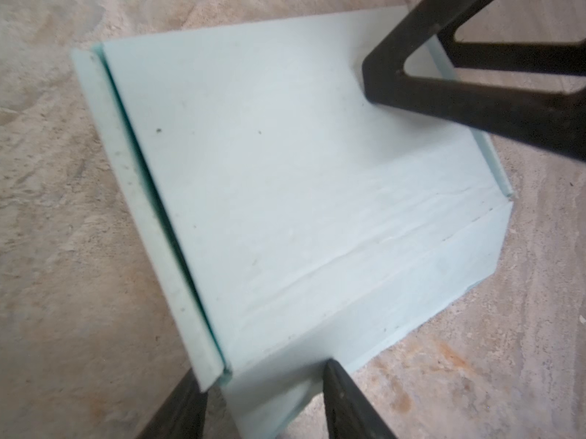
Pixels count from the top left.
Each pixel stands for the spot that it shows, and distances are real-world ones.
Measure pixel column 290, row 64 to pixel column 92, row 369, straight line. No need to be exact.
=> about 0.13 metres
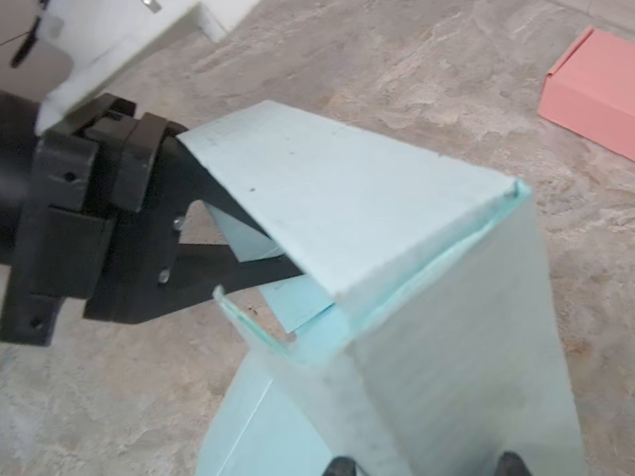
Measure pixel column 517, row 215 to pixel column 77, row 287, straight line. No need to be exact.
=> about 0.14 metres
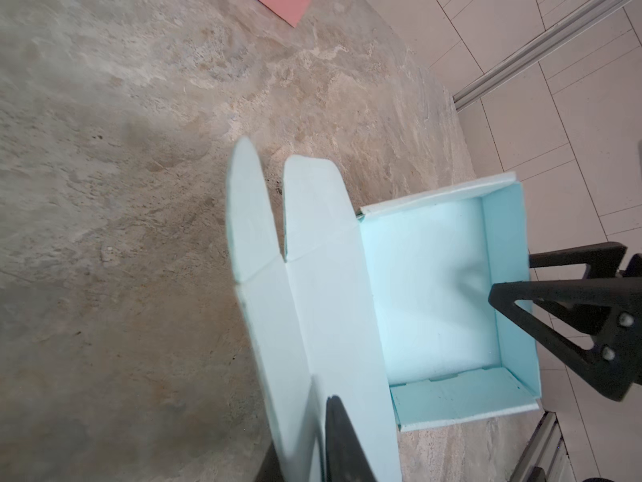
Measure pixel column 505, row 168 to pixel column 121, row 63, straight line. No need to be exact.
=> about 0.78 metres
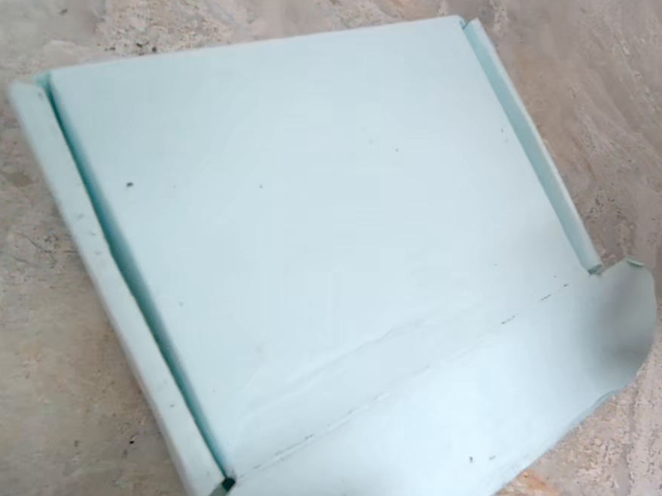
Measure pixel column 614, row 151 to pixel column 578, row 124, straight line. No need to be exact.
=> about 0.03 metres
